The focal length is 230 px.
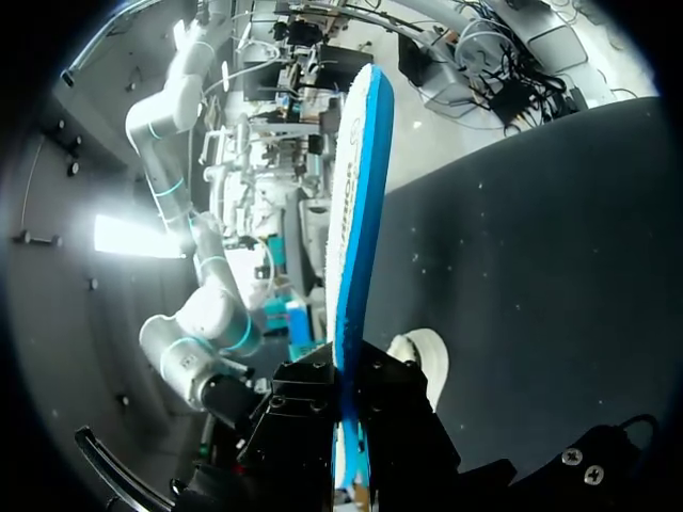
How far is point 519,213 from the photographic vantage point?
5.88 inches

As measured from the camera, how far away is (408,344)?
25.3cm

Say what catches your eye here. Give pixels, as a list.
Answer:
- insole (358, 192)

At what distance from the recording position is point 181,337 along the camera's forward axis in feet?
0.878

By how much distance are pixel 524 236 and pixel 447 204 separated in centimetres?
10.4

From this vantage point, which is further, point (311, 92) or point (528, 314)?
point (311, 92)

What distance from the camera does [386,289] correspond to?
387 mm

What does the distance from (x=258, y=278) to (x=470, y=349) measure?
482.3 cm

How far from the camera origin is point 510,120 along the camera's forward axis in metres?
0.571

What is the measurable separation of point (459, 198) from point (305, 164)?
3460 millimetres

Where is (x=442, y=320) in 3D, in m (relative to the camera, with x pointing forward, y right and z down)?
(0.257, 0.118, 0.073)

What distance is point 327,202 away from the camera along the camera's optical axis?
57.09 inches

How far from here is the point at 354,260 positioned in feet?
0.241

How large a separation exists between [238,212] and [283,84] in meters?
1.494

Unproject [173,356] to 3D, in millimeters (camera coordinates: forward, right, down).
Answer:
(237, -257, 139)

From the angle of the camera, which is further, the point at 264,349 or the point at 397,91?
the point at 264,349

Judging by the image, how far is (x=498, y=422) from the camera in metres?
0.156

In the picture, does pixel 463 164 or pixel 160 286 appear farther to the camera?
pixel 160 286
